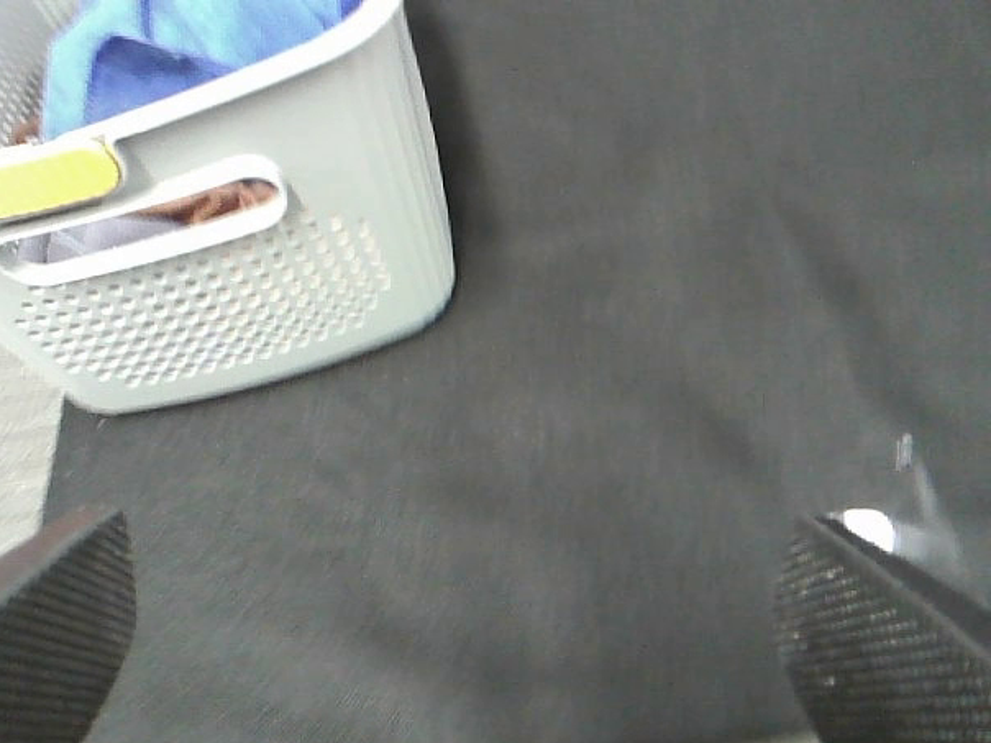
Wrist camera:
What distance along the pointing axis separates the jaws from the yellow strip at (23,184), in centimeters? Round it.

20

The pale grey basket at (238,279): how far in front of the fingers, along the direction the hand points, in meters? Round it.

0.27

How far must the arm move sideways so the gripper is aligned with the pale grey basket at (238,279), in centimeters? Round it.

10 to the left

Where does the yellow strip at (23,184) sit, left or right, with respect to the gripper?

left

